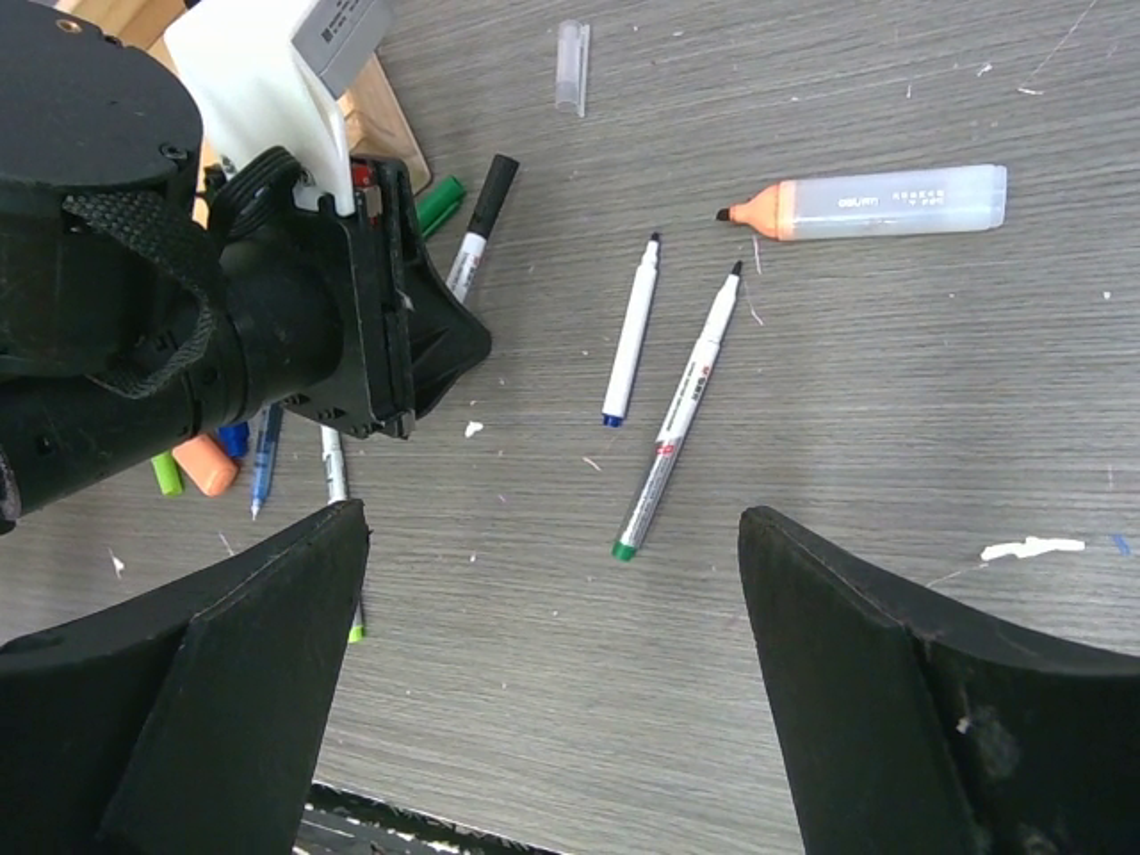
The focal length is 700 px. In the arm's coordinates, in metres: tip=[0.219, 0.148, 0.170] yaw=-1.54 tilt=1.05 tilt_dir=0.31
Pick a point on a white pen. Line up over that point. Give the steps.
White pen: pixel (615, 405)
Where the gripper would land: (719, 517)
Gap right in the picture: about -0.042 m
Gap up in the picture: about 0.048 m
Picture right, in the arm's axes = (cos(yaw), sin(yaw)) = (cos(-1.54), sin(-1.54)) = (0.031, -1.000)
Picture up, in the arm's axes = (-sin(yaw), cos(yaw)) = (1.000, 0.031)
Move = gap right * picture right + gap up * picture up = -0.042 * (0.031, -1.000) + 0.048 * (1.000, 0.031) = (0.047, 0.043) m
Target = tip + move = (0.219, 0.148) + (0.047, 0.043) = (0.266, 0.191) m
Distance to move = sqrt(0.047^2 + 0.043^2) = 0.064 m
Already lined up (within 0.02 m)? 0.064 >= 0.02, so no
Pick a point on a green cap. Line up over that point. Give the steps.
Green cap: pixel (440, 203)
Where the gripper would land: (719, 517)
Gap right in the picture: about -0.132 m
Gap up in the picture: about 0.155 m
Picture right, in the arm's axes = (cos(yaw), sin(yaw)) = (cos(-1.54), sin(-1.54)) = (0.031, -1.000)
Picture up, in the arm's axes = (-sin(yaw), cos(yaw)) = (1.000, 0.031)
Move = gap right * picture right + gap up * picture up = -0.132 * (0.031, -1.000) + 0.155 * (1.000, 0.031) = (0.151, 0.137) m
Target = tip + move = (0.219, 0.148) + (0.151, 0.137) = (0.370, 0.285) m
Distance to move = sqrt(0.151^2 + 0.137^2) = 0.204 m
Already lined up (within 0.02 m)? 0.204 >= 0.02, so no
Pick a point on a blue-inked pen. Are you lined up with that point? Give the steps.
Blue-inked pen: pixel (259, 499)
Where the gripper would land: (719, 517)
Gap right in the picture: about -0.259 m
Gap up in the picture: about 0.009 m
Picture right, in the arm's axes = (cos(yaw), sin(yaw)) = (cos(-1.54), sin(-1.54)) = (0.031, -1.000)
Picture up, in the arm's axes = (-sin(yaw), cos(yaw)) = (1.000, 0.031)
Move = gap right * picture right + gap up * picture up = -0.259 * (0.031, -1.000) + 0.009 * (1.000, 0.031) = (0.001, 0.259) m
Target = tip + move = (0.219, 0.148) + (0.001, 0.259) = (0.220, 0.407) m
Distance to move = sqrt(0.001^2 + 0.259^2) = 0.259 m
Lined up (within 0.02 m)? 0.259 >= 0.02, so no
